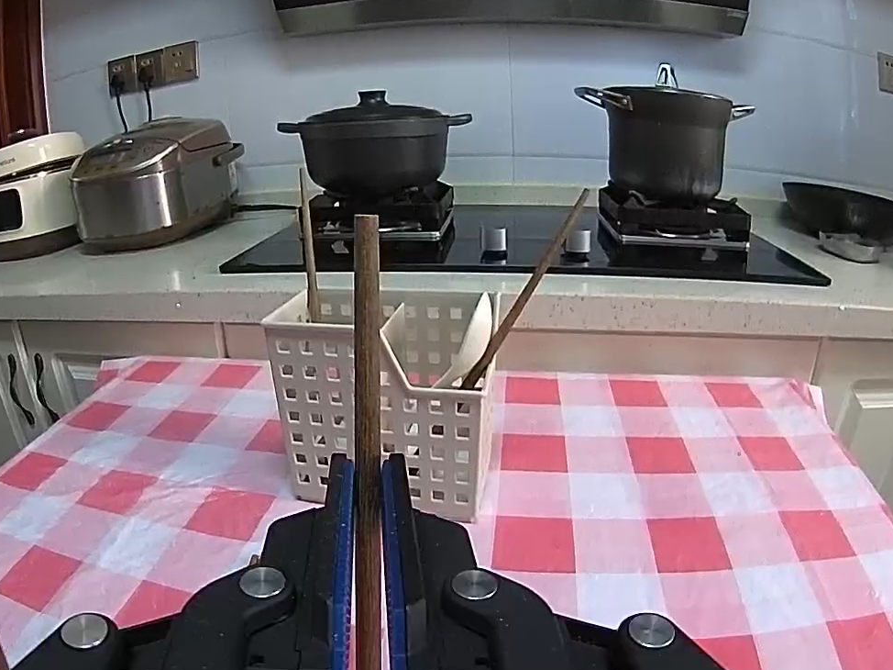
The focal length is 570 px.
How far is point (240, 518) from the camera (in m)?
0.408
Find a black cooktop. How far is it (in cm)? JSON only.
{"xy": [771, 261], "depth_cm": 62.0}
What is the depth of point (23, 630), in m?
0.289
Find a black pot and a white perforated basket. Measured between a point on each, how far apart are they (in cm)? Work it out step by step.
Black pot: at (369, 149), depth ≈ 77.5 cm
White perforated basket: at (440, 426), depth ≈ 36.7 cm
Difference in the image plane ≈ 32.7 cm
Depth difference = 77.5 - 36.7 = 40.8 cm
Total distance = sqrt(difference in the image plane^2 + depth difference^2) = sqrt(32.7^2 + 40.8^2) = 52.3 cm
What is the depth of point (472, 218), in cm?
92.0
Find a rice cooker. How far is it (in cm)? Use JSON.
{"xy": [27, 206], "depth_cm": 95.1}
